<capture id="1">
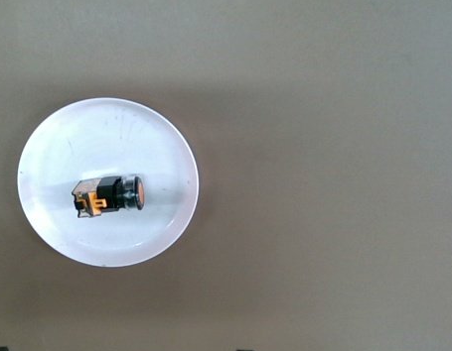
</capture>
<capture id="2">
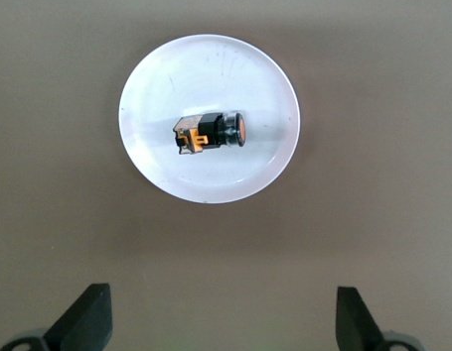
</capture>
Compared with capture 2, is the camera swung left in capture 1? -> No
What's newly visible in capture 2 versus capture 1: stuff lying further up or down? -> Down
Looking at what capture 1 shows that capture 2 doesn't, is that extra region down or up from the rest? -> Up
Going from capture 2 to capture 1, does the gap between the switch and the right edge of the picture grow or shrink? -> Grow
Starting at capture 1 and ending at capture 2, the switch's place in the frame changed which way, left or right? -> Right
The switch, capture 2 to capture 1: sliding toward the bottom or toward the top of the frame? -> Toward the bottom
